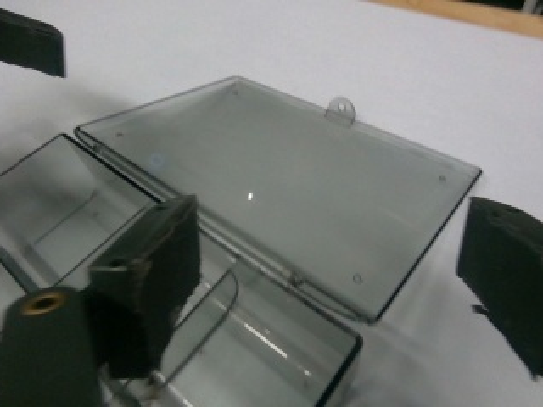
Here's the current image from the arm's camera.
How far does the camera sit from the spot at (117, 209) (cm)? About 21.9cm.
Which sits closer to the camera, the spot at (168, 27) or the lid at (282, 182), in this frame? The lid at (282, 182).
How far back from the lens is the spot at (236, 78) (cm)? About 28.6cm.
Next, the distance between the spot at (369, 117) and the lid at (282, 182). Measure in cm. About 7.6cm.
